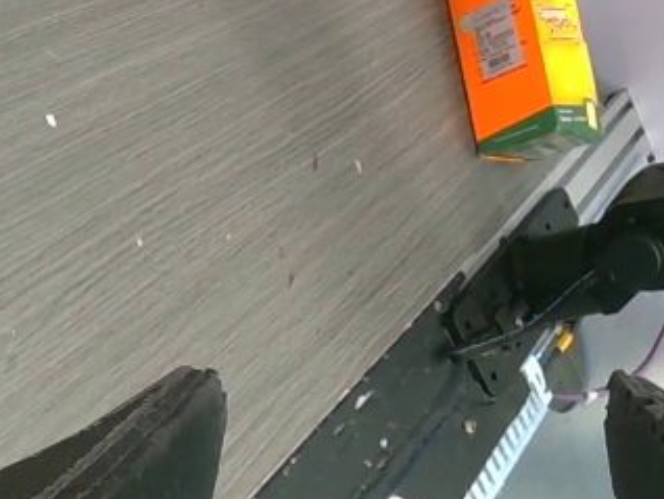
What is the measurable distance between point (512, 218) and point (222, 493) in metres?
0.319

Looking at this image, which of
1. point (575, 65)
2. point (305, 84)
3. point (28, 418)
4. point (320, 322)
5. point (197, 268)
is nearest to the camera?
point (28, 418)

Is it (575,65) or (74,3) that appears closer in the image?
(74,3)

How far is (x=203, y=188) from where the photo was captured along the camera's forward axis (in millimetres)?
408

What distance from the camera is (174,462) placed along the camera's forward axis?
4.77 inches

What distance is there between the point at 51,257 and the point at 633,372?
1.671ft

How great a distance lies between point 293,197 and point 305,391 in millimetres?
104

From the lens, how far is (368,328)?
46.7cm

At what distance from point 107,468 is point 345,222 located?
0.379m

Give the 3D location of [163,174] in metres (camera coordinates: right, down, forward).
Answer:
(-0.077, -0.034, 0.393)

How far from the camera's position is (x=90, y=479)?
9.4 centimetres

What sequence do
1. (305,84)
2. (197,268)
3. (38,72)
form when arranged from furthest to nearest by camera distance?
(305,84)
(197,268)
(38,72)

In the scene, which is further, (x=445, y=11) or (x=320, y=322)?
(x=445, y=11)

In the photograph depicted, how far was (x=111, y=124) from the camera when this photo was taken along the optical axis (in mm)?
379

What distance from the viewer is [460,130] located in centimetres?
57.4

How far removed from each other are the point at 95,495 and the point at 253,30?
15.30 inches

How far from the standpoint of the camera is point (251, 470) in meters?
0.392

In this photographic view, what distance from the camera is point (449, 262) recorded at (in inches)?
21.06

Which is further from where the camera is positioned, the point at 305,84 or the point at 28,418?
the point at 305,84

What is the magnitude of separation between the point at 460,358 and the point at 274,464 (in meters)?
0.158

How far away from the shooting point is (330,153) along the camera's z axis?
1.563 feet

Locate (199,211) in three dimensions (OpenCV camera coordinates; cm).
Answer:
(-6.2, -1.8, 40.3)

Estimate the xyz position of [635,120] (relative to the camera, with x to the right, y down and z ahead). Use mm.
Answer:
(306, -131, 801)
